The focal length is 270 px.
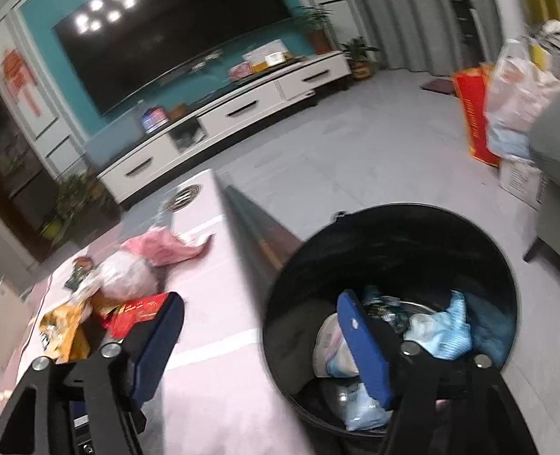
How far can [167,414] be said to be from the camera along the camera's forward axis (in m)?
0.191

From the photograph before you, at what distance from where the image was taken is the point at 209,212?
0.425 metres

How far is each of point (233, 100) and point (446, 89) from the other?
148.3cm

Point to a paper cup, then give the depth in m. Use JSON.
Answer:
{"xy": [331, 349], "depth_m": 0.309}

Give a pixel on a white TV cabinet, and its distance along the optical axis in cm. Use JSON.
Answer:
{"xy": [223, 116], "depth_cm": 175.4}

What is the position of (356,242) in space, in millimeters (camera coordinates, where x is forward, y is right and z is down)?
(292, 85, 17)

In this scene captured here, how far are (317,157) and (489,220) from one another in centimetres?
87.7

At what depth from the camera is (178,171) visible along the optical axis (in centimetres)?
186.5

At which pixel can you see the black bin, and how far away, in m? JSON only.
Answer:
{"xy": [399, 248], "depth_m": 0.296}

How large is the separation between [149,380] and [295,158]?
55.11 inches

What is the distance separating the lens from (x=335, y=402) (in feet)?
0.948

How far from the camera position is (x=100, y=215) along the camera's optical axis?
1569 millimetres

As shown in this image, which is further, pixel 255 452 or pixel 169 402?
pixel 169 402

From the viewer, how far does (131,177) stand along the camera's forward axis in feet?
5.667

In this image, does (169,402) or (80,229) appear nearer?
(169,402)

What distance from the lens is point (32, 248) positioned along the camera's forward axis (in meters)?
2.037

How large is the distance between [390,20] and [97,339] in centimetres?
267.1

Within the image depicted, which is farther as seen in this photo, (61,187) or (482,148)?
(61,187)

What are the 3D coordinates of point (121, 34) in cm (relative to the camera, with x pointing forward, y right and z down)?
(135.3, -113.2, -142.7)

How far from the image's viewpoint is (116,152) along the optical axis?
168.0 centimetres
